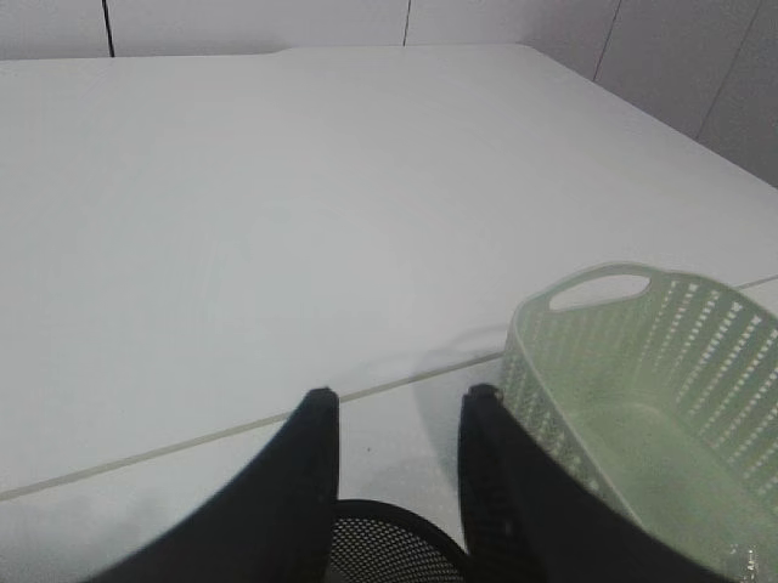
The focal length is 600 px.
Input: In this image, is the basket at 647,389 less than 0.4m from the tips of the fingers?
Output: Yes
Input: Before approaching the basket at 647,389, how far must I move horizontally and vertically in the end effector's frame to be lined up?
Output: Right by 0.155m and down by 0.128m
